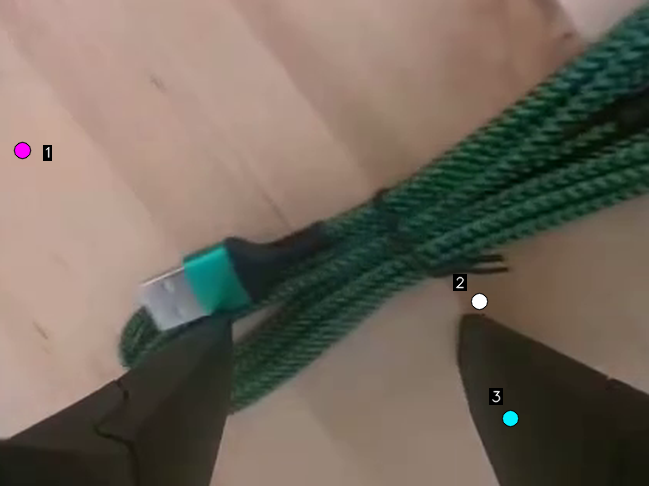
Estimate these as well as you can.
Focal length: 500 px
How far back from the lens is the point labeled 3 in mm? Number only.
86
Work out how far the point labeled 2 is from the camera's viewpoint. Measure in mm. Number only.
111
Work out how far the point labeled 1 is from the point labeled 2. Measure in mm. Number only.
118
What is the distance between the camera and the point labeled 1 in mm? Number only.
125
